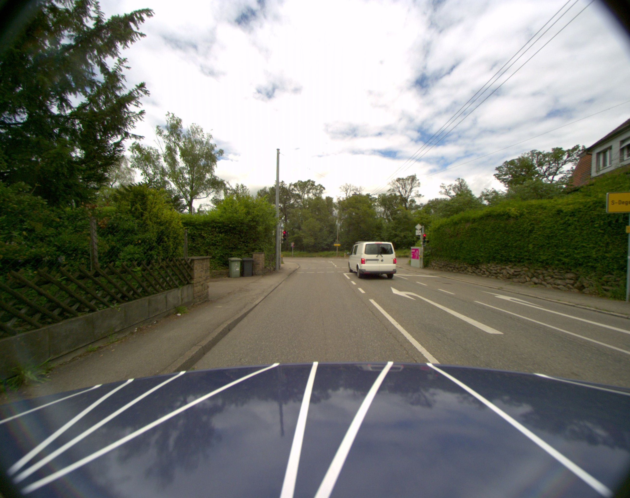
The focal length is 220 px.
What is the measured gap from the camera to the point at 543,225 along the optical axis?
29.3ft

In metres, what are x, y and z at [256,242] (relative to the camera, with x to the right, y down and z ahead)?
(-3.49, -0.52, 13.01)

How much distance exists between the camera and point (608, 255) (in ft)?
23.2

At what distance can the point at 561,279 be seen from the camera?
339 inches

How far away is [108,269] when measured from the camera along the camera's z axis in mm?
4288

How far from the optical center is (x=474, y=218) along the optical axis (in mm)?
12521

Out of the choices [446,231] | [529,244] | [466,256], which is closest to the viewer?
[529,244]

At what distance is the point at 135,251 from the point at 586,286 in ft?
44.8

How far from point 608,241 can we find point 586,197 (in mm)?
2149

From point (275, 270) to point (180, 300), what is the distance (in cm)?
1040

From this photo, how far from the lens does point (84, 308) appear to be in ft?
10.1

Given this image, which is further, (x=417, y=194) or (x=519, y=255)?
(x=417, y=194)

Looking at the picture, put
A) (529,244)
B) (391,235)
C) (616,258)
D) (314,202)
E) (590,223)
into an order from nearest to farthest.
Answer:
(616,258) < (590,223) < (529,244) < (391,235) < (314,202)

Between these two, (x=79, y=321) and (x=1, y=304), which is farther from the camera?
(x=79, y=321)

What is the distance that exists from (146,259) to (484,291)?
476 inches

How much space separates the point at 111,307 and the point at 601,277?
13150 mm

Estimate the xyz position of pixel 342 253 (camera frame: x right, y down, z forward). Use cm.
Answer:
(569, 33, 4749)

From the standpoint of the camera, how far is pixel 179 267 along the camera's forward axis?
5.32 m

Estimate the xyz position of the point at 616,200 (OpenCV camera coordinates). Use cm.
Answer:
(888, -151, 653)

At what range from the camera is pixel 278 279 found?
40.5 feet

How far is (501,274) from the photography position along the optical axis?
37.8 ft

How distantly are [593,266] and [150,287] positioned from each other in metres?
13.0
